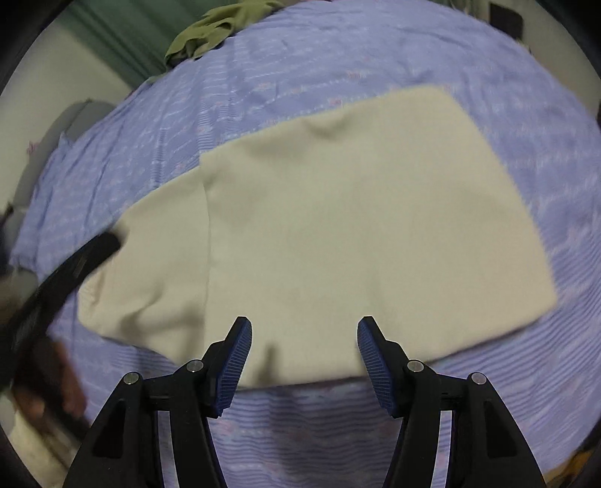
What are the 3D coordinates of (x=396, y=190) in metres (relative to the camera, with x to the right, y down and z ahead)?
(0.080, -0.058, 0.181)

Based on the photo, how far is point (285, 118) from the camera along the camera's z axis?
256mm

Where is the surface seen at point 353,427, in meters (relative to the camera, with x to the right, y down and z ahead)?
(0.040, 0.135, 0.146)

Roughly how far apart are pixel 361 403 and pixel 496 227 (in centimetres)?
18.2

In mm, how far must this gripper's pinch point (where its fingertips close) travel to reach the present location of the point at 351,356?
53

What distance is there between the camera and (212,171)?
0.765 ft

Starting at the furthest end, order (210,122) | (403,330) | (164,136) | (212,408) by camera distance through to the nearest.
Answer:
(164,136) > (210,122) > (403,330) > (212,408)

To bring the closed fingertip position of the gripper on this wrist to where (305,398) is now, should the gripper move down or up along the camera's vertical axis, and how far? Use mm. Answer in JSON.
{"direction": "down", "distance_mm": 79}

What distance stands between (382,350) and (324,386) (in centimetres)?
10.3

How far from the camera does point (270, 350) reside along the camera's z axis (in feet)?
0.570

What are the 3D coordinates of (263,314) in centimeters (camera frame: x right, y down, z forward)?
(-3.3, 4.6, 18.7)

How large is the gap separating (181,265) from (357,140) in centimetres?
22.4

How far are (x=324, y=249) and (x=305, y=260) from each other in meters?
0.018

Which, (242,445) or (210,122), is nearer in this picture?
(242,445)

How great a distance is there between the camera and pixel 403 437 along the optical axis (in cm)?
4.5

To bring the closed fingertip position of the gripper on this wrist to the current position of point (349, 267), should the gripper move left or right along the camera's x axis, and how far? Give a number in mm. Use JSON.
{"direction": "right", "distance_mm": 34}

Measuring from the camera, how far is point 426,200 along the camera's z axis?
6.69 inches

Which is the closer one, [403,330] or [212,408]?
[212,408]

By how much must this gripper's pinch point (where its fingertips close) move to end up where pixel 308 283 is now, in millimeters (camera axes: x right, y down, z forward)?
(3, -16, 54)

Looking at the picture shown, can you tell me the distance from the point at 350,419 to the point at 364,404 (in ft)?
0.058

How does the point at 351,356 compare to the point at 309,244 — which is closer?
the point at 351,356

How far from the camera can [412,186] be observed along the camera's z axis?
177 millimetres

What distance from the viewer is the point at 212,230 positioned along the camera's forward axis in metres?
0.228

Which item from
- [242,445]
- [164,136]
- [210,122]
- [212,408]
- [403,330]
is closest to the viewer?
[212,408]

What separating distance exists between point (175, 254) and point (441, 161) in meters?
0.295

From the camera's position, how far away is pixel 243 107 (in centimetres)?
29.3

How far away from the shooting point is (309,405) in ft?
0.537
